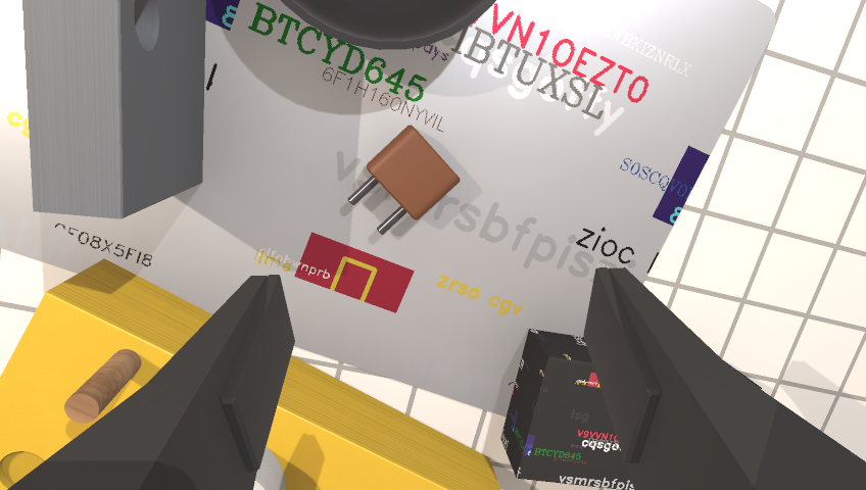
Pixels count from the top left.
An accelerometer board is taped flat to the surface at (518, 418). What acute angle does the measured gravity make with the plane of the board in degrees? about 0 degrees
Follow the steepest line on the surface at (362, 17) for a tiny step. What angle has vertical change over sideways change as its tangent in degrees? about 46 degrees
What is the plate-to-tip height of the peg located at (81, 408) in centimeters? about 3.5 centimetres
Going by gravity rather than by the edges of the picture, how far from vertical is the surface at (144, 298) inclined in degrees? about 0 degrees
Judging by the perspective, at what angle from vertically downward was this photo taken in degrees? about 15 degrees
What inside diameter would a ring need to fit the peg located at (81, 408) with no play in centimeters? about 1.1 centimetres
